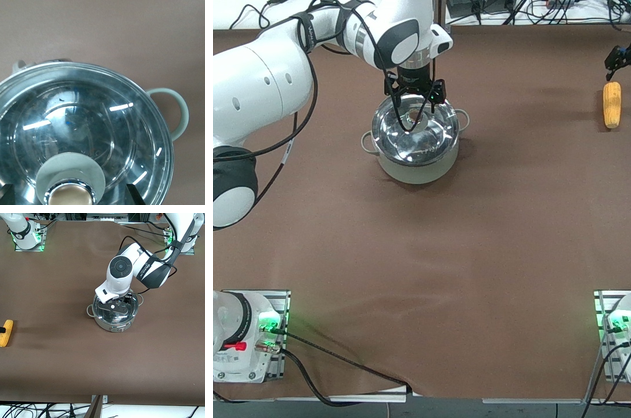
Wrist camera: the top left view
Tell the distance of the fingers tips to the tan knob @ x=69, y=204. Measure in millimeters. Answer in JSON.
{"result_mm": 13}
